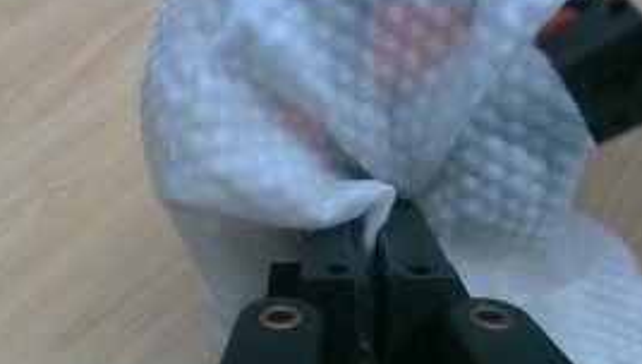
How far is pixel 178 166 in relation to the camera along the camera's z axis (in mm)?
94

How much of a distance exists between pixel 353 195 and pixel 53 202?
17.8 cm

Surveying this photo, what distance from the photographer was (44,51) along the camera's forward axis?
0.28m

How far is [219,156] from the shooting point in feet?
0.30

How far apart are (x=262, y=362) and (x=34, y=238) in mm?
189

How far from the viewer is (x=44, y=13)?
0.30 meters

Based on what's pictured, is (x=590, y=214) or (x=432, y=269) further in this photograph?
(x=590, y=214)

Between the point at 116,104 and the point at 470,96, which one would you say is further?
the point at 116,104

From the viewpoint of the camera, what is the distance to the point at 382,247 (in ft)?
0.29

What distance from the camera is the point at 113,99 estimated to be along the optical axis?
26.0 cm

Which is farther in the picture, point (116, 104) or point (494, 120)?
point (116, 104)

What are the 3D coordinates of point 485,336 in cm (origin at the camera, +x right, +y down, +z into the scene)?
(2.1, 2.0, 6.7)

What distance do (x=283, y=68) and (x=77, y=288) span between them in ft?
0.50

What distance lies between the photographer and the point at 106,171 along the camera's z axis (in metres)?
0.23

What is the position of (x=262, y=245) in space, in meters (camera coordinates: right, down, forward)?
(-0.012, 0.013, 0.106)

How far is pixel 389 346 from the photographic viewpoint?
3.07 inches

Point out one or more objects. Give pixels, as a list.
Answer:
- wipe (362, 87)
